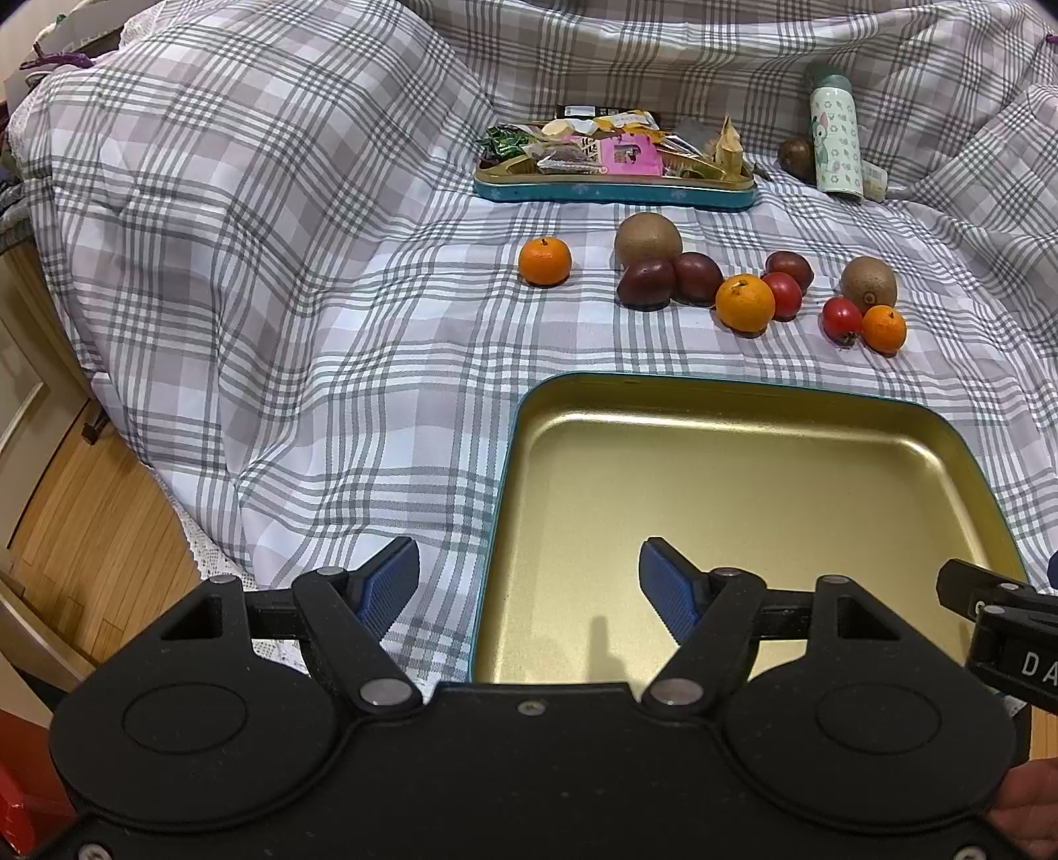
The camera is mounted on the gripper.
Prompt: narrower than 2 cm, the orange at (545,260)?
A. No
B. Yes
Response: A.

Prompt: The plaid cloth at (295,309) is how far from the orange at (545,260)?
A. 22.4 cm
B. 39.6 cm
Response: A.

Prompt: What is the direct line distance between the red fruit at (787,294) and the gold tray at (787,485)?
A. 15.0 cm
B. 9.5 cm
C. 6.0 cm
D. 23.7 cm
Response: A.

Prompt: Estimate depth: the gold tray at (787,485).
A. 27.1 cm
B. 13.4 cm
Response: A.

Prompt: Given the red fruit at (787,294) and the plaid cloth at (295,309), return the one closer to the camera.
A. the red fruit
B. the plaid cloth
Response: A.

